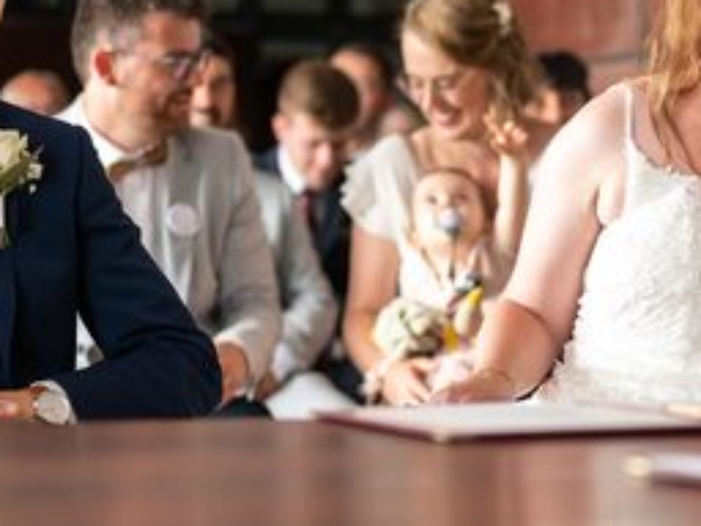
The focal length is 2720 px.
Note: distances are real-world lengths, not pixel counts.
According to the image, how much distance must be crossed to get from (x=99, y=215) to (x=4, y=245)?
0.61 ft

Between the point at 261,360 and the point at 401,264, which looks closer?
the point at 261,360

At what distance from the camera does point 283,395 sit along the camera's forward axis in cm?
721

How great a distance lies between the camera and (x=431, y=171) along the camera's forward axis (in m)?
6.97

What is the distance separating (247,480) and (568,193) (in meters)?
2.46

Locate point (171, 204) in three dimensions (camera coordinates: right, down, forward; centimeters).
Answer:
(-40, -13, 603)

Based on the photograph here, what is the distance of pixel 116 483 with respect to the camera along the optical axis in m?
1.88

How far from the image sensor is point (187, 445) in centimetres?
223

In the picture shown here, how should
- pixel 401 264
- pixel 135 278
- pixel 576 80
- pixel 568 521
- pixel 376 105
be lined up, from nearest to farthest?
pixel 568 521
pixel 135 278
pixel 401 264
pixel 576 80
pixel 376 105

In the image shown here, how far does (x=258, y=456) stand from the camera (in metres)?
2.12

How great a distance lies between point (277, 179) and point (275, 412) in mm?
742

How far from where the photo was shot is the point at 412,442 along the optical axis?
2.31 m

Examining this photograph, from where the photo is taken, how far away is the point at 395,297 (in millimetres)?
7057

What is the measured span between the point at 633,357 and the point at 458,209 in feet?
8.49

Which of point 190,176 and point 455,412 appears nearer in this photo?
point 455,412

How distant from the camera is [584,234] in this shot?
4303 millimetres

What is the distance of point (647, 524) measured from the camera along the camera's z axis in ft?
5.29

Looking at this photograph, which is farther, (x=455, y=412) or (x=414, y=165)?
(x=414, y=165)

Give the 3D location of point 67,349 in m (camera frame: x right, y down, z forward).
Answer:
(-0.41, 0.12, 3.97)

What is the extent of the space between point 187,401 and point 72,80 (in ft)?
54.7

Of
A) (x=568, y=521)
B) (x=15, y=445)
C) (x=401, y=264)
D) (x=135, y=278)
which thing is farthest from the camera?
(x=401, y=264)

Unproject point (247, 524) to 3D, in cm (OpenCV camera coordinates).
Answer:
(-6, 15, 162)

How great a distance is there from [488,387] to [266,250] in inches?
98.0
